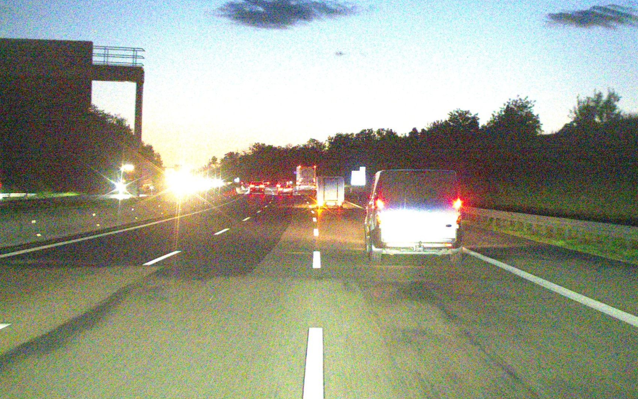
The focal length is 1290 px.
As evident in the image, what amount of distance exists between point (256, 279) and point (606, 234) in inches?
765

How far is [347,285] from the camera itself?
20713 millimetres

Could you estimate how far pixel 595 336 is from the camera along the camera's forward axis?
45.7 feet

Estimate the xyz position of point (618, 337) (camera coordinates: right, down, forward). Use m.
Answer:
(3.28, 1.50, 14.11)

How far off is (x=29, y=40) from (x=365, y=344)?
2263 inches

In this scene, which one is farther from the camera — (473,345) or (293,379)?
(473,345)

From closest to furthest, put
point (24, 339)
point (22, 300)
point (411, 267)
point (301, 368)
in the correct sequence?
point (301, 368), point (24, 339), point (22, 300), point (411, 267)

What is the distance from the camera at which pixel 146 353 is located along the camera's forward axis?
39.9ft

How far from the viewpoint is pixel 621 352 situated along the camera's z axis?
12572 mm

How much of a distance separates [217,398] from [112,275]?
13.4m

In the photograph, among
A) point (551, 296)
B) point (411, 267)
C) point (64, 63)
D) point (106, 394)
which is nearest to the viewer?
point (106, 394)

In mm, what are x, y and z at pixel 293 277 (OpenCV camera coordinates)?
(-446, 1355, 22593)

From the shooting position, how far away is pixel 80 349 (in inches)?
488

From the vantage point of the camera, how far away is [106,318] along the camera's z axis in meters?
15.3

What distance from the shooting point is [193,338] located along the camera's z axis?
1351 centimetres

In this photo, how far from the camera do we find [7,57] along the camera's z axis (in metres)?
67.6

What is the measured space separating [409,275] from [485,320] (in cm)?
792

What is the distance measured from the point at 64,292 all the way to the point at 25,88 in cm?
5182

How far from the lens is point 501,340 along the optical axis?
44.2ft

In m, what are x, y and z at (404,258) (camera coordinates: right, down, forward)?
(1.90, 1.31, 28.94)

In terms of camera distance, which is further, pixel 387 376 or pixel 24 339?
pixel 24 339

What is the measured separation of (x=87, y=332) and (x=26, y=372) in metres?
2.90
